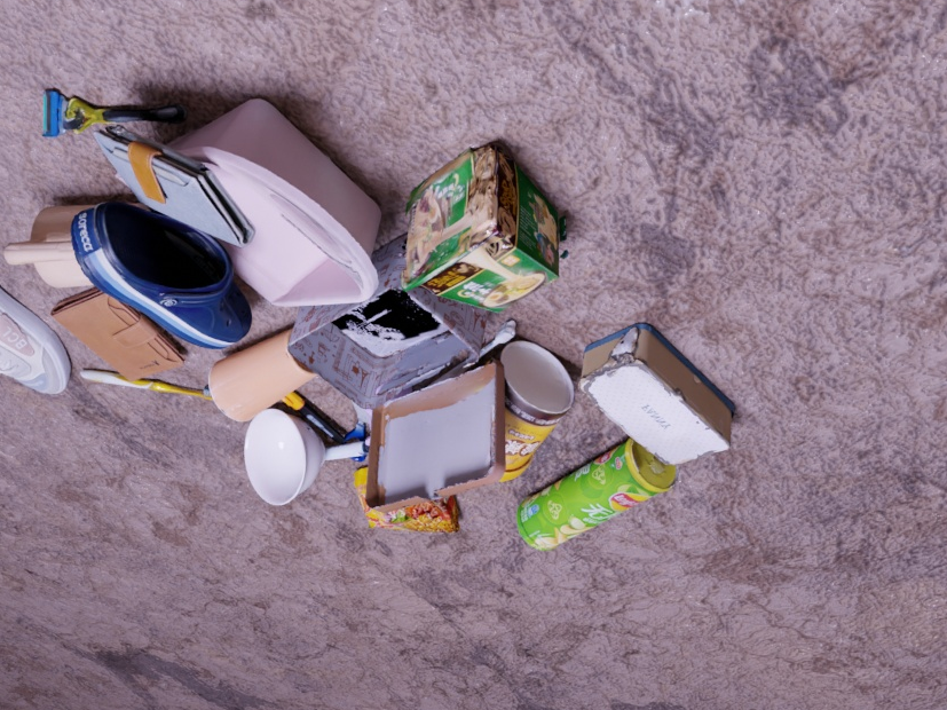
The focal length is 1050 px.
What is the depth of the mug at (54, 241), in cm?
105.0
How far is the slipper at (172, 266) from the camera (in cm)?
101.6
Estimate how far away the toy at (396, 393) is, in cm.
121.6
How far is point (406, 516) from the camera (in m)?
1.344
